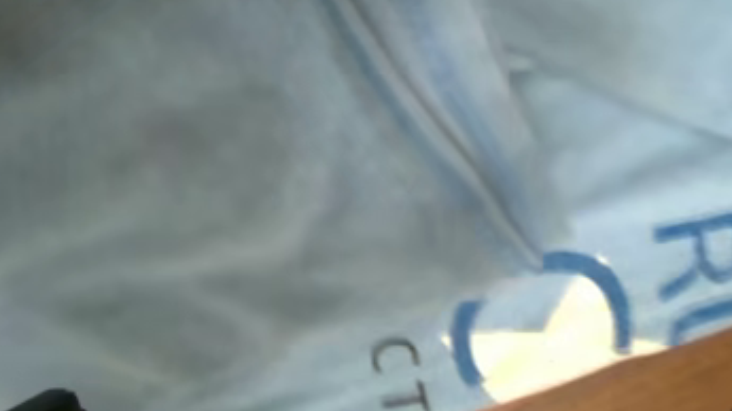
deeper of pixel (255,28) and pixel (622,212): pixel (622,212)
farther from camera (pixel (105,407) vs pixel (147,210)): pixel (105,407)
pixel (153,66) range from camera (millimeters): 167
line length pixel (255,28) to pixel (153,66) (millimeters): 26
range to pixel (646,234) (millimeters): 212
pixel (646,234) / pixel (639,104) distance (millimeters): 45
pixel (639,104) distance from lens (millimeters): 190
